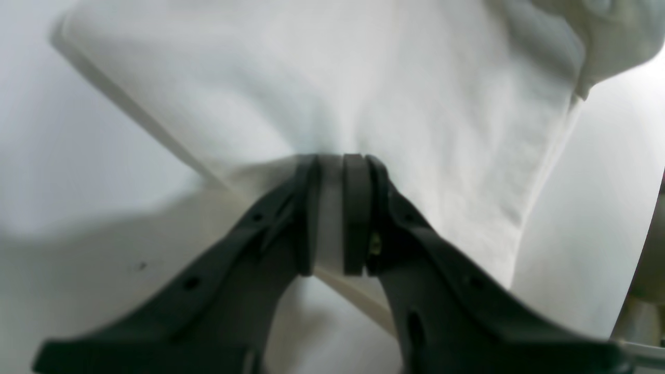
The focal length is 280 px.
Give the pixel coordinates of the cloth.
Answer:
(363, 77)

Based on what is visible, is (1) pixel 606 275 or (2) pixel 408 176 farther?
(1) pixel 606 275

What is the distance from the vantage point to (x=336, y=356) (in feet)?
0.389

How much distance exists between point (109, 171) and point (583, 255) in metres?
0.267

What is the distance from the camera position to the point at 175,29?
9.6 centimetres

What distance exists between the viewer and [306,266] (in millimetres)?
98

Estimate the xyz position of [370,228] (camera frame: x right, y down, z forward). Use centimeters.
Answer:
(1.0, 1.3, 9.2)

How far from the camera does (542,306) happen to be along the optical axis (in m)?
0.173

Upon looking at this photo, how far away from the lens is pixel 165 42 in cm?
9.6

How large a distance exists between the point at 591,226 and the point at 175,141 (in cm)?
25.9

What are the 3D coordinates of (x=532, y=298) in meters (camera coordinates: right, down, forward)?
(0.118, 0.066, 0.170)

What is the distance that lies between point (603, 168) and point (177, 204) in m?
0.274

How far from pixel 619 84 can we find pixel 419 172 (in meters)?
0.212

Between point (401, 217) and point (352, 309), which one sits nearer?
point (401, 217)

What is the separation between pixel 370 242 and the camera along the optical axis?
3.72 inches

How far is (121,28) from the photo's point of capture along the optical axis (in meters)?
0.090

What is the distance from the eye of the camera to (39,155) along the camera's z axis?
0.272 feet

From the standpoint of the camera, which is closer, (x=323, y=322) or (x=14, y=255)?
(x=14, y=255)
